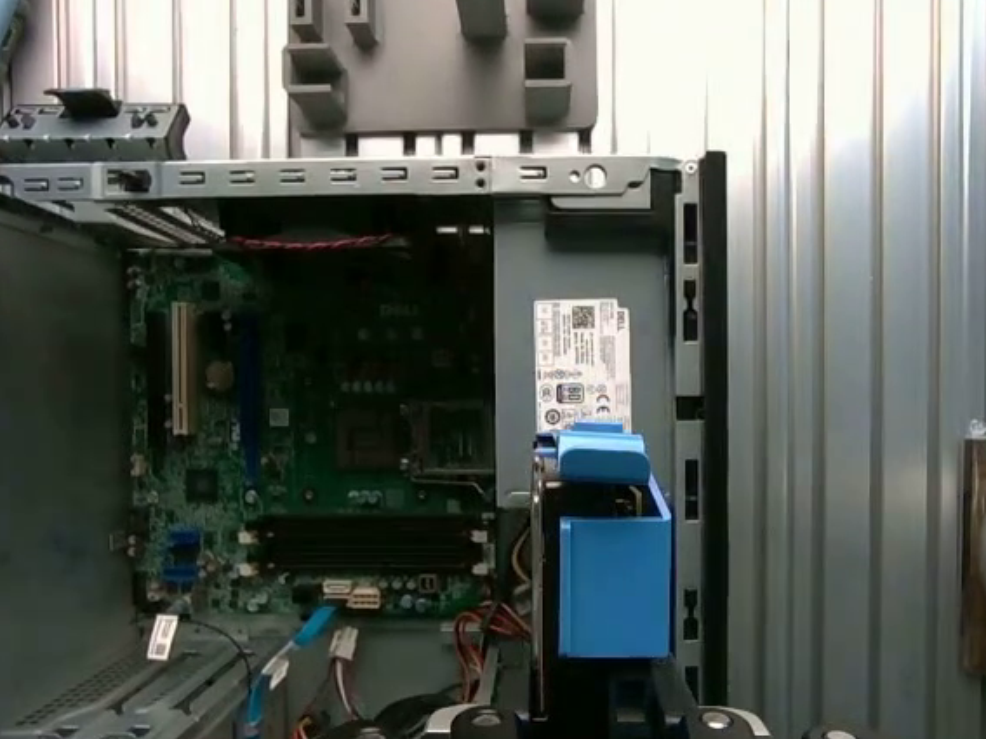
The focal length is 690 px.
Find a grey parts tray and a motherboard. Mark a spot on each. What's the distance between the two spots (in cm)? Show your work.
Grey parts tray: pixel (383, 58), depth ≈ 45.9 cm
Motherboard: pixel (313, 458), depth ≈ 44.9 cm
Difference in the image plane ≈ 27.2 cm
Depth difference = 45.9 - 44.9 = 1.0 cm
Distance = √(difference in the image plane² + depth difference²) = √(27.2² + 1.0²) = 27.2 cm
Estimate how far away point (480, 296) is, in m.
0.44
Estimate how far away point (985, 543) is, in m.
0.45
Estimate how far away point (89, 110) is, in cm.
33.8
